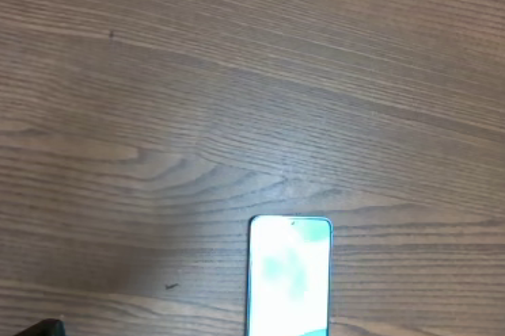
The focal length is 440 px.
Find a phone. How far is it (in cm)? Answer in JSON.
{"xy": [289, 240], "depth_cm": 39.2}
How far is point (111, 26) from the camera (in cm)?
37.0
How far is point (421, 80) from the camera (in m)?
0.446
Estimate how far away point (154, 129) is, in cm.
37.5
